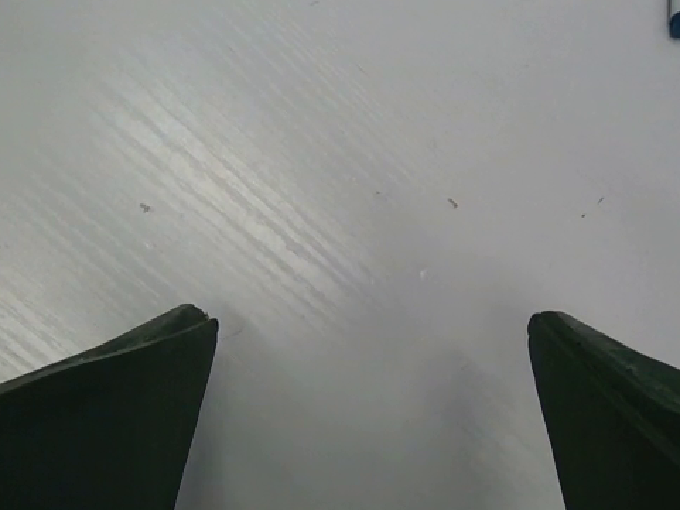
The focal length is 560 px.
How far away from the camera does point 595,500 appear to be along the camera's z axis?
0.102 metres

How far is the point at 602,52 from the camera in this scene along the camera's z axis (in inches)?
8.74

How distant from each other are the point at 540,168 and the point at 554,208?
0.64 inches

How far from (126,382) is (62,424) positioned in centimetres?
2.0

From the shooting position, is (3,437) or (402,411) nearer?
(3,437)

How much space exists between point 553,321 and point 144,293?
12.0cm

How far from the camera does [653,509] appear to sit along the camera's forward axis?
0.080m

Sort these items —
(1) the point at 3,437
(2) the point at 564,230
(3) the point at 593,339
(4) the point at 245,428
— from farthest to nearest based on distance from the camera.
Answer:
(2) the point at 564,230 > (4) the point at 245,428 > (3) the point at 593,339 > (1) the point at 3,437

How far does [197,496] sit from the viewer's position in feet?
0.549

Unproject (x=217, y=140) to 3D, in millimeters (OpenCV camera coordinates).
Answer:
(-40, -38, 186)

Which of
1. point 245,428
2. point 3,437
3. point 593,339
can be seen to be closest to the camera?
point 3,437

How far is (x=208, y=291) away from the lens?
0.584ft

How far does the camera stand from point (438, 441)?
0.600 feet

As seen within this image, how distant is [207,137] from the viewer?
186mm

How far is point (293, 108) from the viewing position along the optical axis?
0.193 meters

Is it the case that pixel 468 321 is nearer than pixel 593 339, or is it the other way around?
pixel 593 339

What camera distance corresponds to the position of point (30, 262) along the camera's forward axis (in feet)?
0.558

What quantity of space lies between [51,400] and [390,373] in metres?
0.116

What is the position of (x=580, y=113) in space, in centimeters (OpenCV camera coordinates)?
(9.6, -5.7, 21.5)

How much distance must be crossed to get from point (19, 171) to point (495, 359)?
16.5 centimetres

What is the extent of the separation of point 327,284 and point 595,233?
10.6 centimetres

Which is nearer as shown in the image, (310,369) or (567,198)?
(310,369)

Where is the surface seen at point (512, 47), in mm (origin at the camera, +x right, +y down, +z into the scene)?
(68, -82, 214)
